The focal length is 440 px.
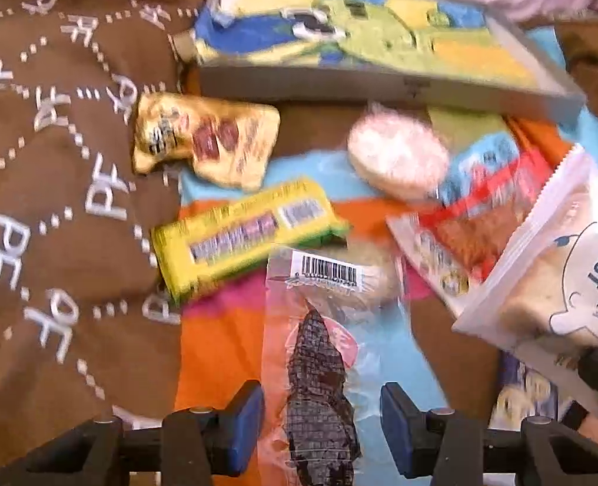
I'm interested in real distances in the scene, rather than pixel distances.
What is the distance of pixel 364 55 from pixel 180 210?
24.2 cm

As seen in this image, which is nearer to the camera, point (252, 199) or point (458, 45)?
point (252, 199)

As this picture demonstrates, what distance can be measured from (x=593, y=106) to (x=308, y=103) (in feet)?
1.018

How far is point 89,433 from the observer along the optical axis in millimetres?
86

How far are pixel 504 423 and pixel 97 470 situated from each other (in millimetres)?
187

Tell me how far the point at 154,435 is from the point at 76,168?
18.6 cm

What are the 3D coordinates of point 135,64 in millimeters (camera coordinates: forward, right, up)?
(299, -124, 137)

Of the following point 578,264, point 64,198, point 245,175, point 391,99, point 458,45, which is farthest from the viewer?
point 458,45

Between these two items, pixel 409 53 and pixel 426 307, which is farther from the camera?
pixel 409 53

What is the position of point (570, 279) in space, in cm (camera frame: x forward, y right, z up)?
(14.3, 10.2, -1.2)

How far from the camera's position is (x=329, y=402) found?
144mm

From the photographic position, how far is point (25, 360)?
0.159m

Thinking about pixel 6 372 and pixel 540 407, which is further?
pixel 540 407

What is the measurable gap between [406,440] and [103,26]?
13.28 inches

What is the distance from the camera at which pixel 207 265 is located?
23.7 centimetres

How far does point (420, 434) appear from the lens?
0.340 feet

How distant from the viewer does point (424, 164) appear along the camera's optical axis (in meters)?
0.290

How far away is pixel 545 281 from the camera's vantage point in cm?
14.8

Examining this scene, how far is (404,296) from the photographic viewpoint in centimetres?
25.6

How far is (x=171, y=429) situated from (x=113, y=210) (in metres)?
0.174

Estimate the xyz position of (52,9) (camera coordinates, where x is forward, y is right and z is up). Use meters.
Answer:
(0.292, -0.209, 0.202)

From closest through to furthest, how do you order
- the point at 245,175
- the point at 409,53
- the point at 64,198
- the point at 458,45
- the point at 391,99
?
the point at 64,198 → the point at 245,175 → the point at 391,99 → the point at 409,53 → the point at 458,45

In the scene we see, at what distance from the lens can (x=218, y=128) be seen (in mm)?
298
